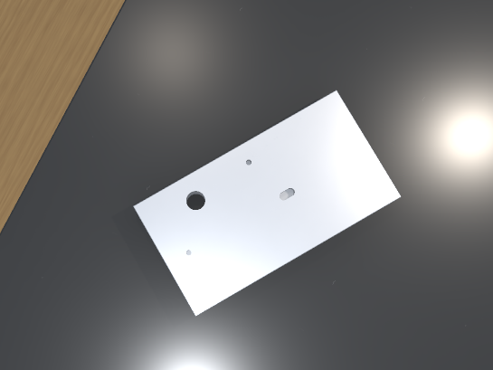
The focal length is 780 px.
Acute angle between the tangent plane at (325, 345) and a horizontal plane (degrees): 0
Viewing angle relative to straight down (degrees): 7
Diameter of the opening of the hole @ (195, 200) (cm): 1.7
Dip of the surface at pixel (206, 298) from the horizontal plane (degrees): 0
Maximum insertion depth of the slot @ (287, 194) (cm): 0.8
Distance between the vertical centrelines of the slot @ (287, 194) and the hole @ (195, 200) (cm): 8.2
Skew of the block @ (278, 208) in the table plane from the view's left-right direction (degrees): 30
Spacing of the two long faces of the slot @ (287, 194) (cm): 0.7
